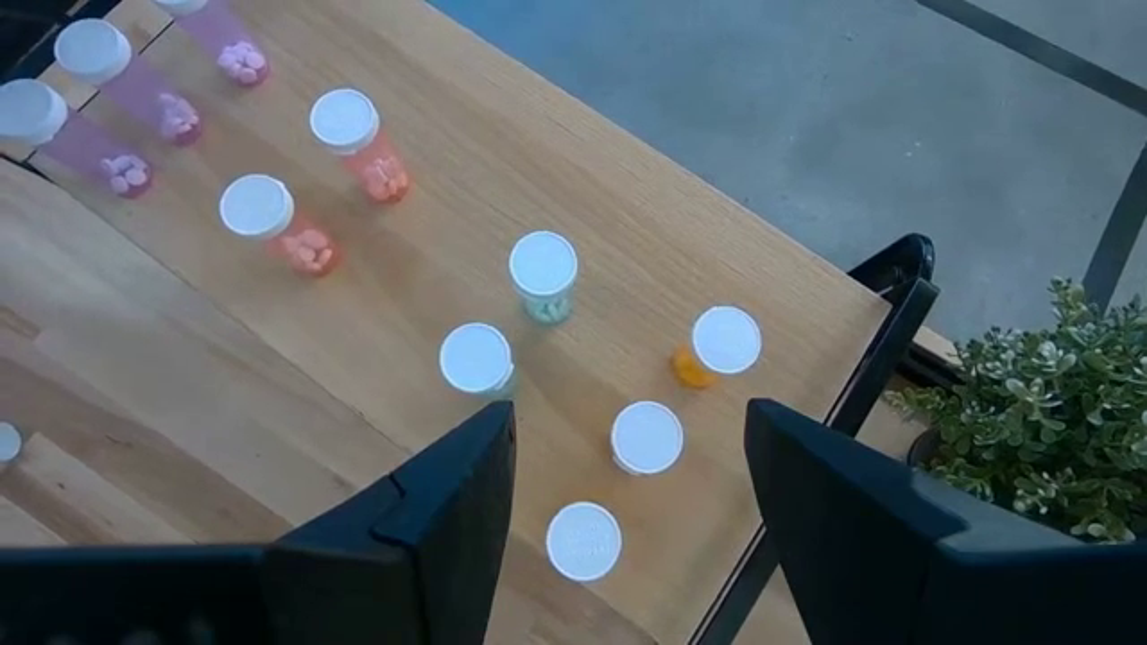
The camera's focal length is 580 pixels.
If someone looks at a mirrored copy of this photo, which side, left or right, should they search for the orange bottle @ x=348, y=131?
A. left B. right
B. right
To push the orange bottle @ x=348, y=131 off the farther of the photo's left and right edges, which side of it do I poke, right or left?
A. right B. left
B. left
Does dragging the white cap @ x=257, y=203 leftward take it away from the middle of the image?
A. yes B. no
A. yes
